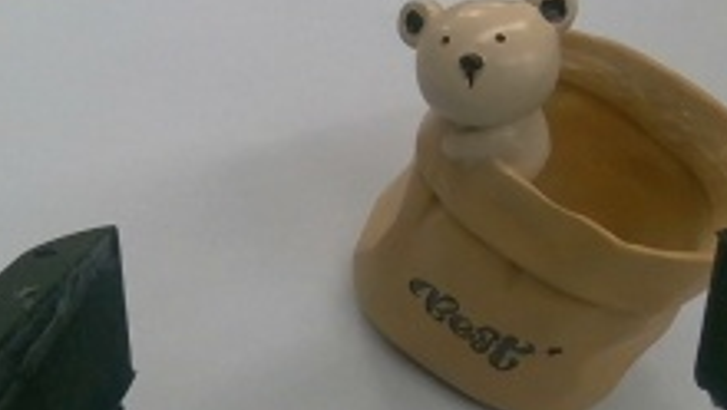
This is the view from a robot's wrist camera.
How far does the camera sit from the spot at (21,352) in cm? Digits only. 6.7
How far does the camera sit from the spot at (636,401) in cm? Digits only. 20.9
How far does the camera sit from the spot at (457,94) in cm? Digits only. 14.0
How far does the camera sit from the spot at (523,44) in cm? Digits only. 13.7
How far does the camera sit from the spot at (388,249) in cm? Digits only. 18.4
How far does the camera sit from the spot at (652,312) in cm? Digits only. 15.5
how far away is the spot at (543,67) from the camera in this shot
Use cm. Digits only. 13.9
